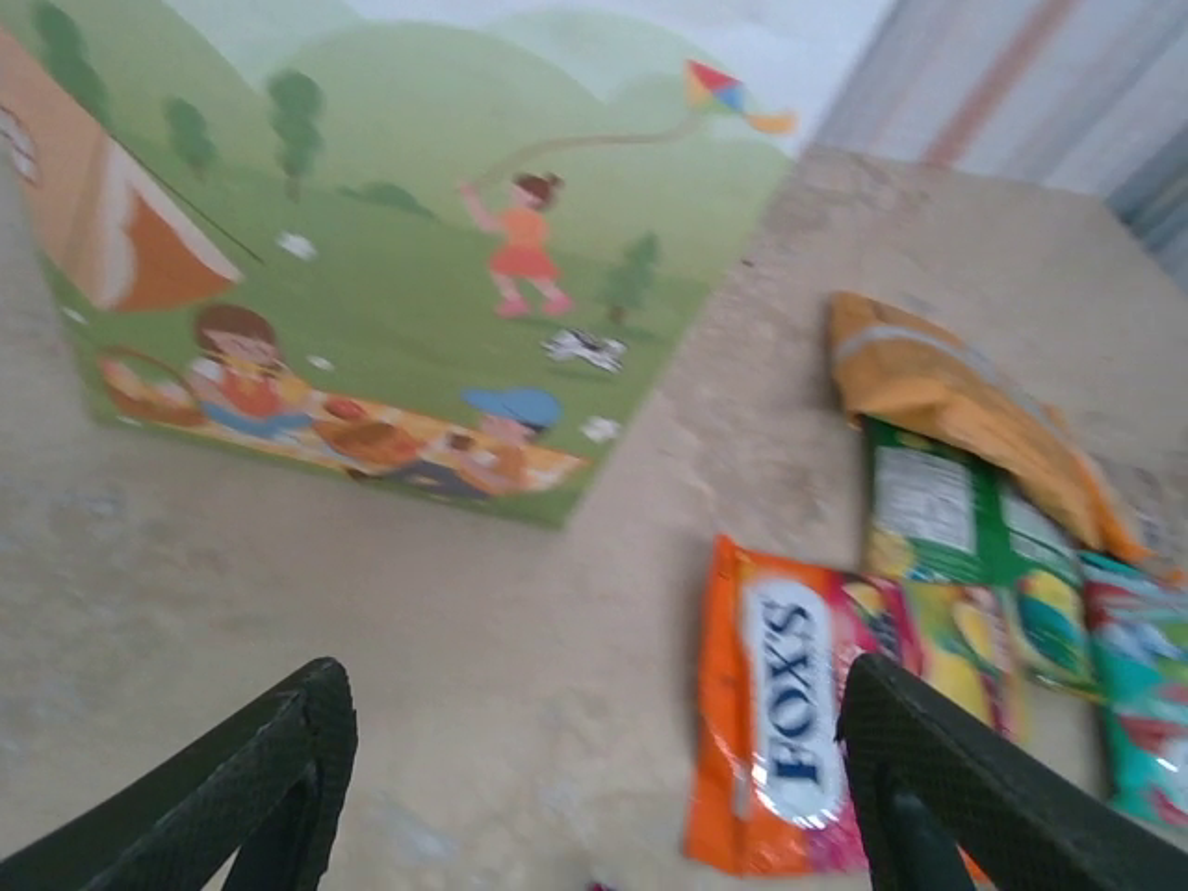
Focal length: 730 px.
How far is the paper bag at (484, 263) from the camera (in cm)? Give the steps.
Physical span ≈ 21.6 cm
Edges: (41, 263), (734, 263)
Span in pixels = 734 − 41 = 693 px
Distance = focal length × physical span / span in pixels = 730 × 21.6 / 693 = 22.8 cm
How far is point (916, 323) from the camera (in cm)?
45.6
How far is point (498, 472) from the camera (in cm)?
29.2
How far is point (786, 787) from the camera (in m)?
0.29
